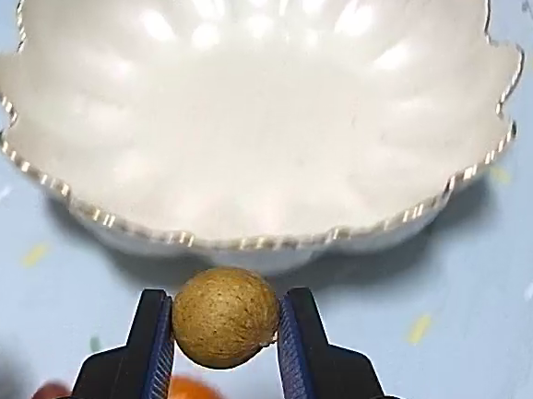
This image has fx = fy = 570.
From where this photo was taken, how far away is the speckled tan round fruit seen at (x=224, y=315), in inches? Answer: 4.3 in
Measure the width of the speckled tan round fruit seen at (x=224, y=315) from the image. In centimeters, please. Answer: 2.2 cm
